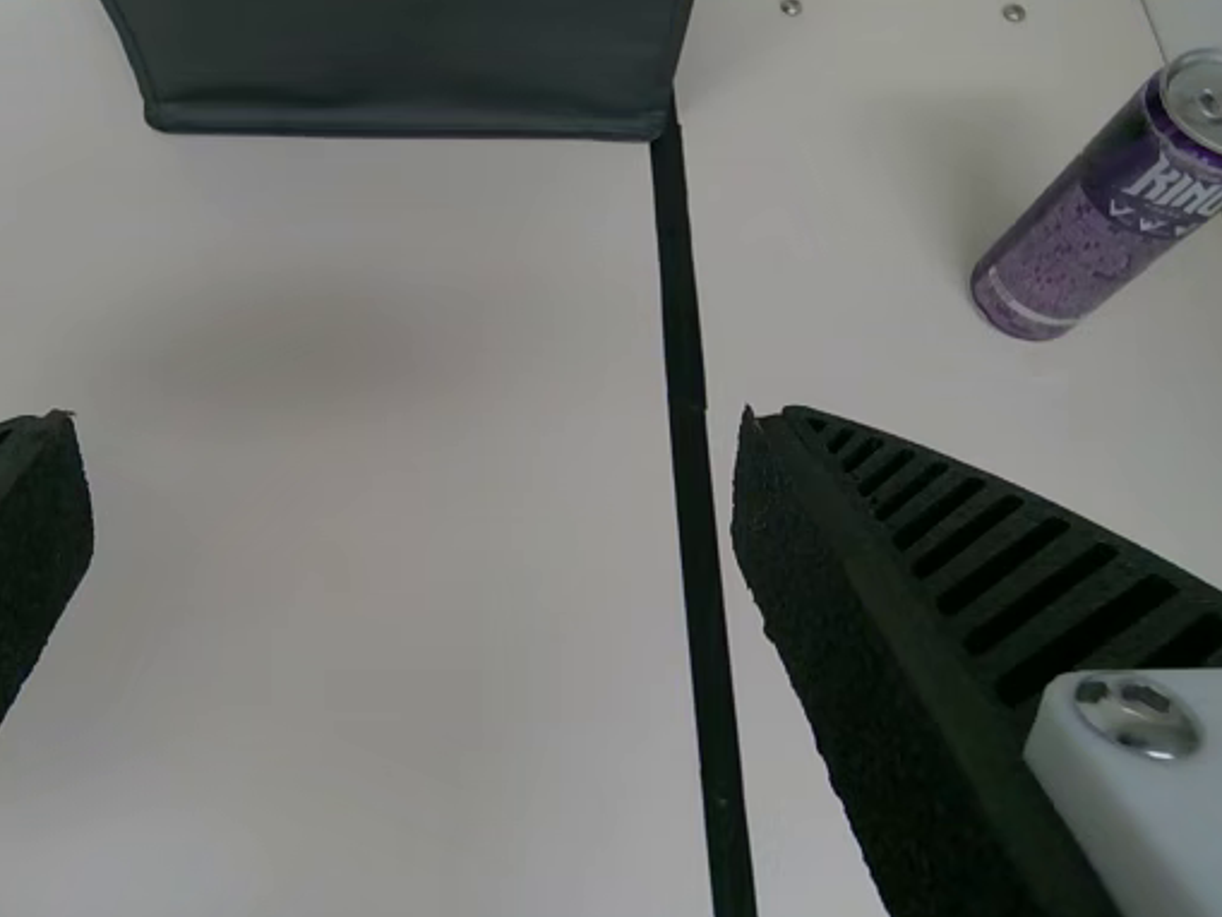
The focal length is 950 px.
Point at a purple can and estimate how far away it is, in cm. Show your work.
Position in the image: (1163, 166)
Endpoints: (1081, 155), (1175, 244)
Size in the image = √((1175 - 1081)² + (244 - 155)²) = 129 px
True size ≈ 5.4 cm
Distance from the camera = focal length · true size / size in the image = 950 · 5.4 / 129 = 39.8 cm
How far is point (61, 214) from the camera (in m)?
0.515
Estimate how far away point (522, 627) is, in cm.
42.5
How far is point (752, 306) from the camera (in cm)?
49.7
